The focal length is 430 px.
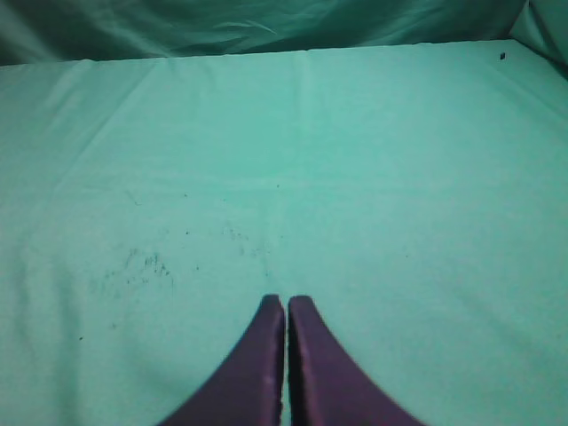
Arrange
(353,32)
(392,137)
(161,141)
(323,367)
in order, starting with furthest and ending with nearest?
1. (353,32)
2. (161,141)
3. (392,137)
4. (323,367)

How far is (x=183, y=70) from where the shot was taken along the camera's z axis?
2.110 ft

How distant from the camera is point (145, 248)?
0.344m

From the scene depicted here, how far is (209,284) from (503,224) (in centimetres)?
22.2

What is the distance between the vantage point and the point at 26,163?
47.0 cm

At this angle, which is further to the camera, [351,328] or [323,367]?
[351,328]

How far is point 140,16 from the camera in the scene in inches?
27.59

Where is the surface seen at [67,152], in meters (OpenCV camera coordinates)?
(-0.241, -0.050, 0.482)

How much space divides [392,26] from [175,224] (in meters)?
0.471

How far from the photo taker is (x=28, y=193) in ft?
1.388

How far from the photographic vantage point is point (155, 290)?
12.11 inches

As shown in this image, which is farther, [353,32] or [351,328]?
[353,32]

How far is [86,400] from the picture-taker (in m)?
0.247

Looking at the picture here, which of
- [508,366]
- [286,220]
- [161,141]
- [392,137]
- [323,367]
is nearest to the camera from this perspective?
[323,367]

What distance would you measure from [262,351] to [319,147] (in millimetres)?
366

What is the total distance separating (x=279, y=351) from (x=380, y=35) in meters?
0.653

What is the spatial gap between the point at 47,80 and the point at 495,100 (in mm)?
625

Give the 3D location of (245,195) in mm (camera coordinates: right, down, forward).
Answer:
(-36, -1, 388)

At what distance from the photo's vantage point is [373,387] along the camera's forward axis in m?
0.074

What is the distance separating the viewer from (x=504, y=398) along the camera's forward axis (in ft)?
0.748

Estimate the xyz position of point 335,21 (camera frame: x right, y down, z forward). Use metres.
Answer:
(0.075, -0.264, 0.659)

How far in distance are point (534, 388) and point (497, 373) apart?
0.018m

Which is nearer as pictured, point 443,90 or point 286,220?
point 286,220
